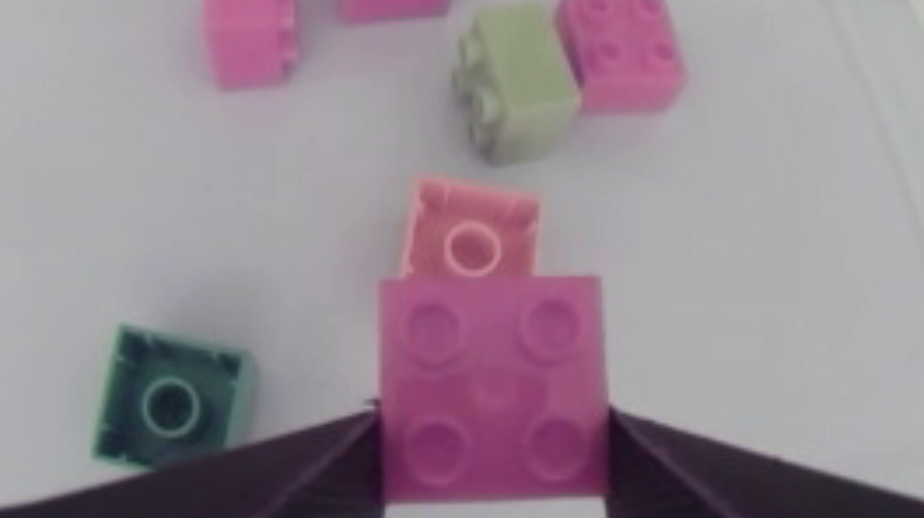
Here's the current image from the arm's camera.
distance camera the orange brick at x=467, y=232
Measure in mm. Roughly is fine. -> 189
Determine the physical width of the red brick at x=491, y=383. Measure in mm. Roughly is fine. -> 29
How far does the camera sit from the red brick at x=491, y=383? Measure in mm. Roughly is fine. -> 99
